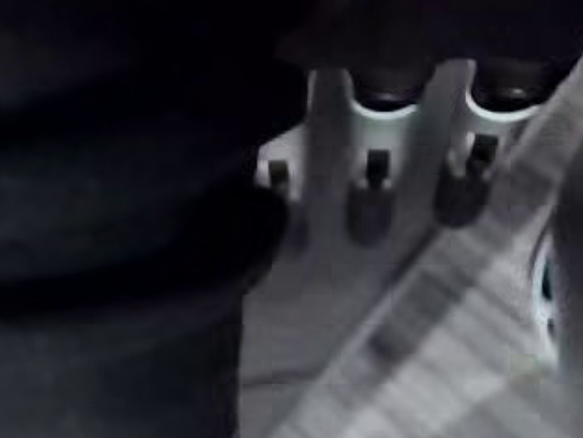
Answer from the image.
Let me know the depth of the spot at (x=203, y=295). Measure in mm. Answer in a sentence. Looking through the camera, the spot at (x=203, y=295) is about 50 mm away.
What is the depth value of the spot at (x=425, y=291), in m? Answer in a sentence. In this image, the depth of the spot at (x=425, y=291) is roughly 0.602 m.
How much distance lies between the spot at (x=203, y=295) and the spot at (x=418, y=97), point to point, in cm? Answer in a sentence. The actual distance between the spot at (x=203, y=295) and the spot at (x=418, y=97) is close to 9.1 cm.
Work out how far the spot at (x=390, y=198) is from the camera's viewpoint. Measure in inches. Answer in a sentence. The camera sees the spot at (x=390, y=198) at a depth of 6.4 in.
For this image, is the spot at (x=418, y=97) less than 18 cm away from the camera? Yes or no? Yes
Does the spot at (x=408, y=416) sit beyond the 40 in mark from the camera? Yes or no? No
